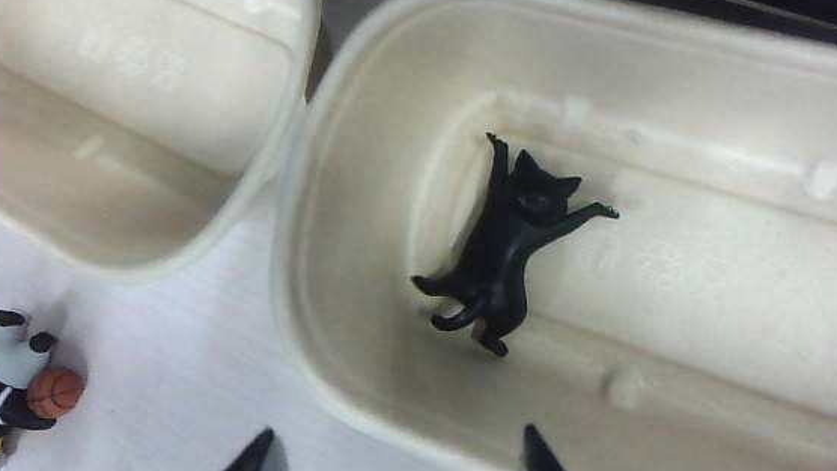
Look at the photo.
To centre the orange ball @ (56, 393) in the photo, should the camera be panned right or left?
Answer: left
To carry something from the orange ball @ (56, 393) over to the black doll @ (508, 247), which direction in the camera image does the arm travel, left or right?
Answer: right
